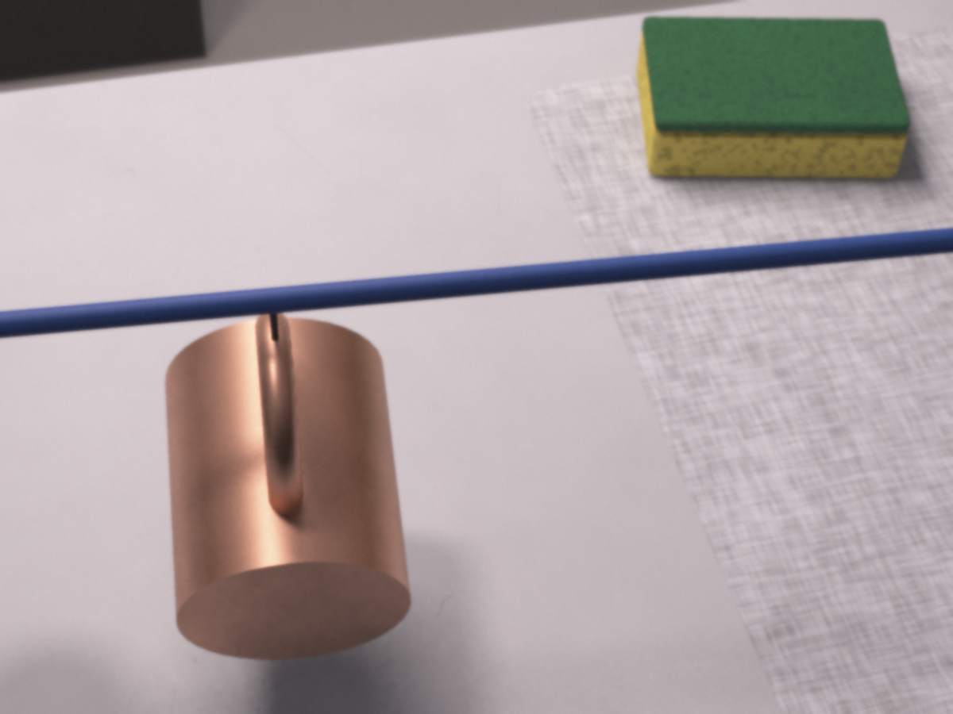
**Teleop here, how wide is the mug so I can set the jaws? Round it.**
0.07 m

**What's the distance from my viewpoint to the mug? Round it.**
0.53 m

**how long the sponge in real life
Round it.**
0.11 m

